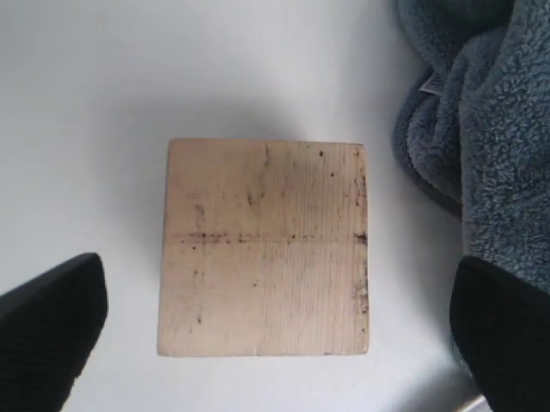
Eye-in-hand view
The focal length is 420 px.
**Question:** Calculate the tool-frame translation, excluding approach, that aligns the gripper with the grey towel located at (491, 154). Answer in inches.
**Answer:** right: 3.4, up: 1.0

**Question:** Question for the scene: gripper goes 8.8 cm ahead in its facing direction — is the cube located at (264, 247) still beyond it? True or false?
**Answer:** False

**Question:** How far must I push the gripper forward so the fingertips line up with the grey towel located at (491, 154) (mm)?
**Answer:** 64

